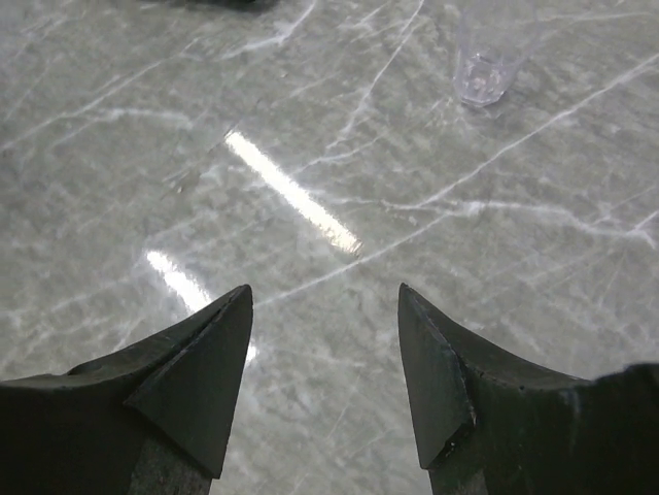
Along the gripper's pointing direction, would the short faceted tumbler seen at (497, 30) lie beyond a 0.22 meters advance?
yes
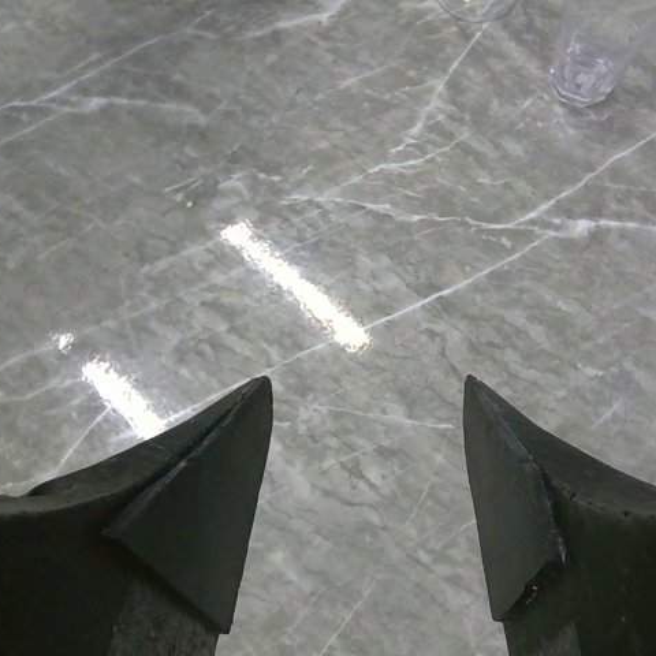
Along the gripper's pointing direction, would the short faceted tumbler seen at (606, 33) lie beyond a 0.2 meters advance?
yes
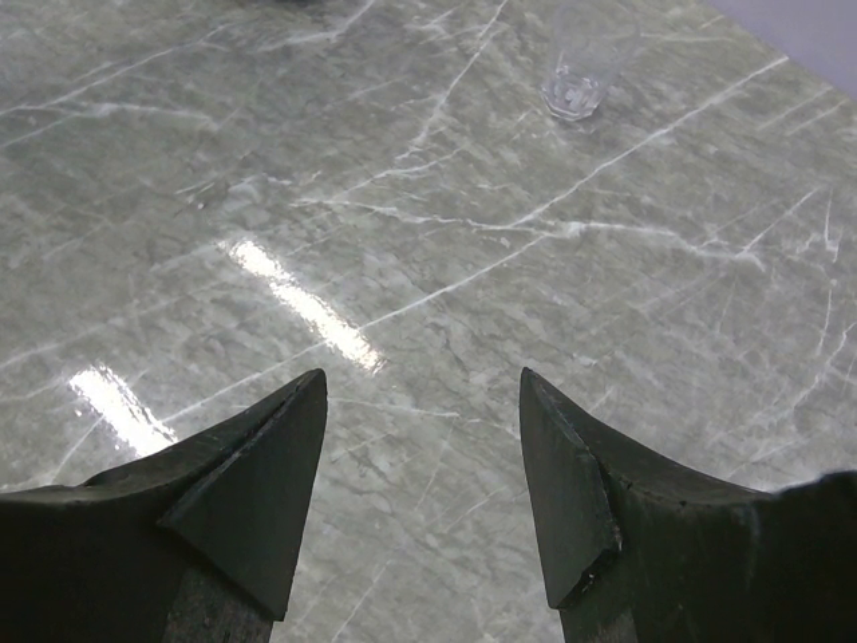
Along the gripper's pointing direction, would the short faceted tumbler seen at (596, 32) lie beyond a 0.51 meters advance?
no
